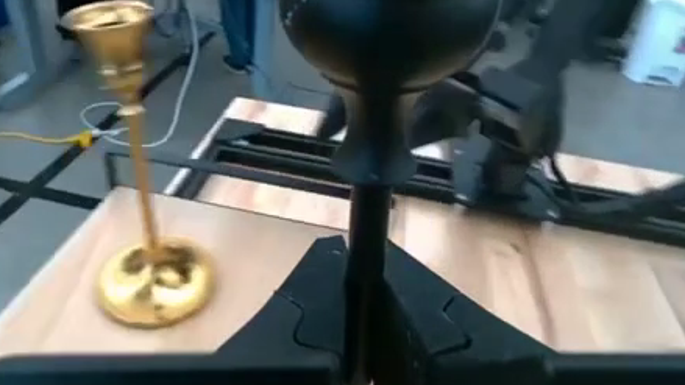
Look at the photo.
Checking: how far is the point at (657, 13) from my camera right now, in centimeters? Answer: About 328.6cm
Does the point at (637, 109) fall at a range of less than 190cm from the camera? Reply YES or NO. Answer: NO
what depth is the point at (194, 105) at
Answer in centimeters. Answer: About 247.3cm
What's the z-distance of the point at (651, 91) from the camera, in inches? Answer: About 129.5in
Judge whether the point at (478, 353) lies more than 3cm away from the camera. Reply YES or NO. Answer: YES
